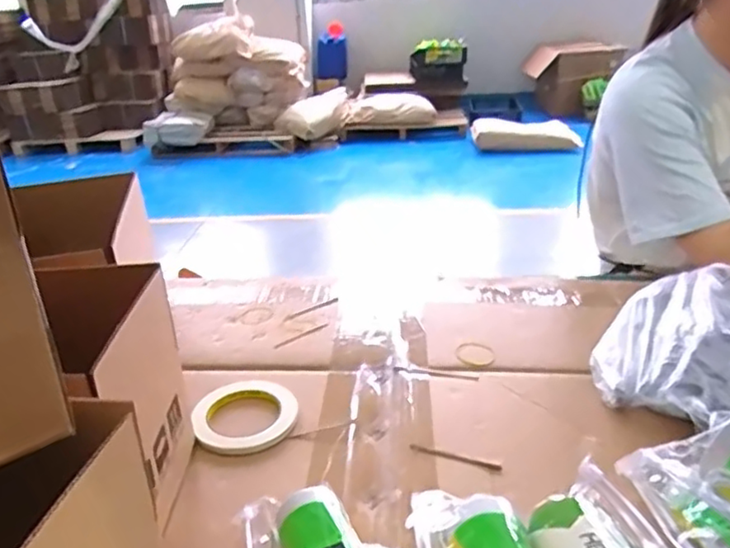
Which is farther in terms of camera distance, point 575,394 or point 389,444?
point 575,394

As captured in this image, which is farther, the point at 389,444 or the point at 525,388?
the point at 525,388

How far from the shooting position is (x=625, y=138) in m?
0.97

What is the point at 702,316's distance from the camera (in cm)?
66.5

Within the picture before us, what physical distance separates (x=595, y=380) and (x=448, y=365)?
157 mm

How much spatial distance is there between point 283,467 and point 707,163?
0.72 meters

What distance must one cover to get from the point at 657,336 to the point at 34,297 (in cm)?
60.9

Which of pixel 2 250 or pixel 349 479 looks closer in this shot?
pixel 2 250

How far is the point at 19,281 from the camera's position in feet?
0.95

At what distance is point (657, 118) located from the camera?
37.21 inches

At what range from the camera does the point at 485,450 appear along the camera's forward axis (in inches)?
24.34

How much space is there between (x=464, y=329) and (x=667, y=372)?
24.7 centimetres

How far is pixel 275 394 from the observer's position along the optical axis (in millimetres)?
689

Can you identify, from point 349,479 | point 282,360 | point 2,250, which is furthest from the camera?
point 282,360

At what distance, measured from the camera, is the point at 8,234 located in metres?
0.28

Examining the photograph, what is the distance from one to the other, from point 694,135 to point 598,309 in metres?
0.30

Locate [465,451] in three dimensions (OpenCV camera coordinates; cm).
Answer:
(9.5, 16.8, 61.3)

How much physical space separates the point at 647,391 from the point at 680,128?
0.47 meters

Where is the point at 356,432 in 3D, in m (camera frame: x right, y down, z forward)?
(-0.009, 0.161, 0.643)

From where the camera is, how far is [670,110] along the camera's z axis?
940mm

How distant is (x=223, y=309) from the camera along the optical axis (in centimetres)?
89.2

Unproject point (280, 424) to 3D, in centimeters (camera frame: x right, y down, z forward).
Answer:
(-8.8, 15.6, 65.3)

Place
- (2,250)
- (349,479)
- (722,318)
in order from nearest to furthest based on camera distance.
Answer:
(2,250) < (349,479) < (722,318)
